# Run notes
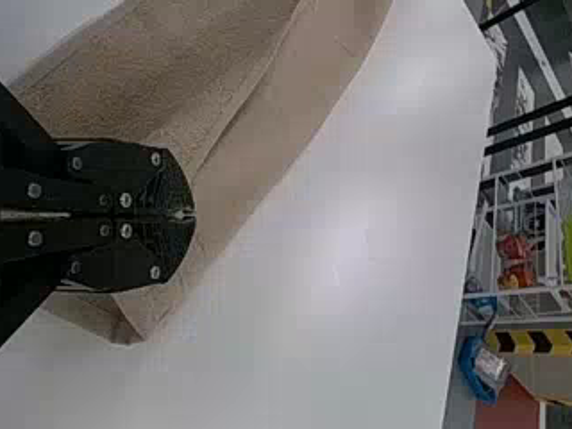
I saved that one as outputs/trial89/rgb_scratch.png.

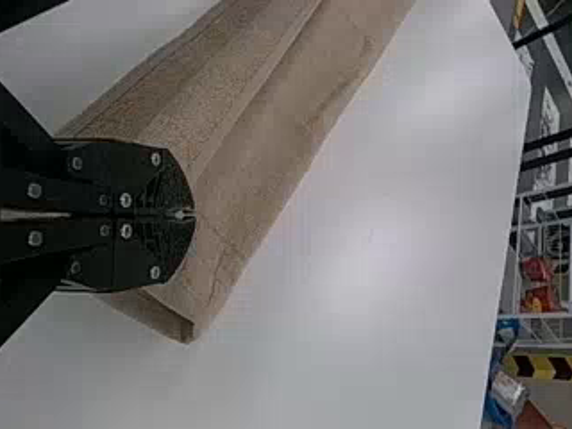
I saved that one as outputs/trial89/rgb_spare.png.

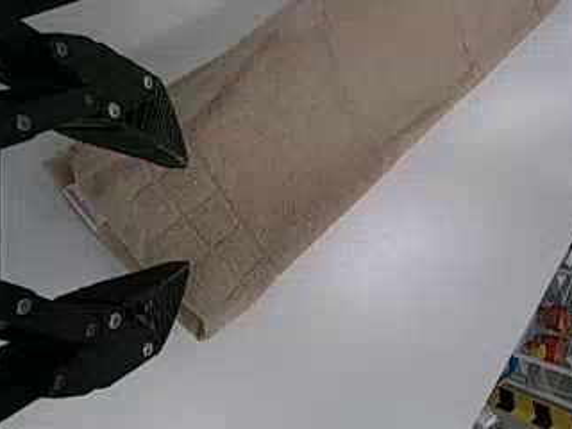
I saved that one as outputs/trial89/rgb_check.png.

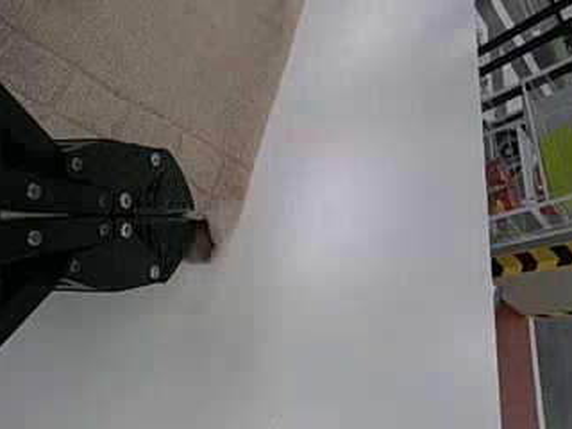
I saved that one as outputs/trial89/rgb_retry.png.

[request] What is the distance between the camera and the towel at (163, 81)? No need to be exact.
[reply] Its depth is about 0.25 meters.
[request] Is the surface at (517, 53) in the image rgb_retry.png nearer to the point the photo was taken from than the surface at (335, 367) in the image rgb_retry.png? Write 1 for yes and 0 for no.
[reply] 0
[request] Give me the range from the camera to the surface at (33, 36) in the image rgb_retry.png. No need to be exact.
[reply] 0.21 meters, roughly.
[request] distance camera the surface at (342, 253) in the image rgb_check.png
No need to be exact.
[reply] Roughly 0.35 meters from the viewpoint.
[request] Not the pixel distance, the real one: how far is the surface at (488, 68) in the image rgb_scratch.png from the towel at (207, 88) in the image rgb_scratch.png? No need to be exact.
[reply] roughly 0.81 meters
